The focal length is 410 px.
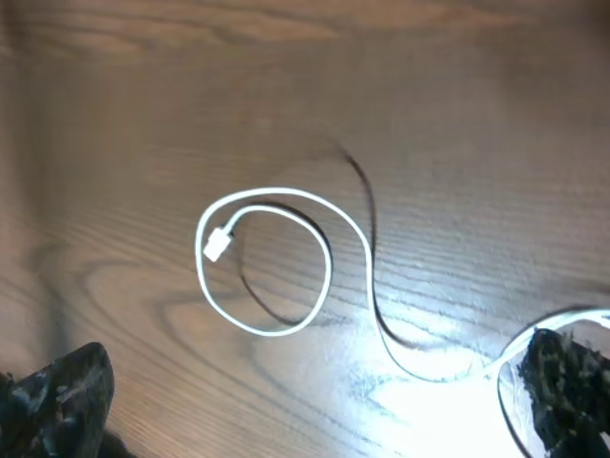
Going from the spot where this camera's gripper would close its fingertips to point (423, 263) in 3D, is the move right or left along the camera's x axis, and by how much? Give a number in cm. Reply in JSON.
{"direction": "right", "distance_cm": 7.0}

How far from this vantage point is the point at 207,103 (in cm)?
30.7

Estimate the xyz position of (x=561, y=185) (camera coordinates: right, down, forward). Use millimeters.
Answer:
(128, -22, 204)

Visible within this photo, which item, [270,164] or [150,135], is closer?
[270,164]

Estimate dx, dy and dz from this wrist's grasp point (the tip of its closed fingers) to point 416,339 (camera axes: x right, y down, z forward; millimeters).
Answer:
(67, 32, 155)

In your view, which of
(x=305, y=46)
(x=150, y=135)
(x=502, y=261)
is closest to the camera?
(x=502, y=261)

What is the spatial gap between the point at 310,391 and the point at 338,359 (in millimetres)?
35

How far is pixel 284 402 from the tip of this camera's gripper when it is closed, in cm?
23.1

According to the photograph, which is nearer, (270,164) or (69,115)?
(270,164)

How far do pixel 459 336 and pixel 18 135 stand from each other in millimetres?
473

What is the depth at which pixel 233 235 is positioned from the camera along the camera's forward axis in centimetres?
31.0

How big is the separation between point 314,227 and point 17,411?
216mm

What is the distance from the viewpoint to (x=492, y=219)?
0.221m

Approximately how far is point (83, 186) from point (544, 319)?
0.392 metres

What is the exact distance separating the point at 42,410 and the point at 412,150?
212 millimetres

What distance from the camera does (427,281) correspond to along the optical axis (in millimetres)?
242

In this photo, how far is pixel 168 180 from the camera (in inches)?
13.25

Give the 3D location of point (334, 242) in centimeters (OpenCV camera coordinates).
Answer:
(1.9, 0.9, 26.9)

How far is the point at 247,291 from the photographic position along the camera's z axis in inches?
12.18

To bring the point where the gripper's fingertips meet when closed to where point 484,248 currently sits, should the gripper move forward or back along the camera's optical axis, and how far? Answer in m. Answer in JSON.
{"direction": "forward", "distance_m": 0.129}

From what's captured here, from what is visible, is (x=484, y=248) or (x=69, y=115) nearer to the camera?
(x=484, y=248)

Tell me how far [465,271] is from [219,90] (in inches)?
8.24

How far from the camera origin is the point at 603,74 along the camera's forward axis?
0.190 meters

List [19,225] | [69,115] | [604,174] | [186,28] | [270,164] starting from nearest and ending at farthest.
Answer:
[604,174]
[270,164]
[186,28]
[69,115]
[19,225]

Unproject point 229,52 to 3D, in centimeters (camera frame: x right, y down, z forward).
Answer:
(-5.4, -12.5, 29.2)

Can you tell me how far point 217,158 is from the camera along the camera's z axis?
30.8cm

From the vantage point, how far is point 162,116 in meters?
0.331
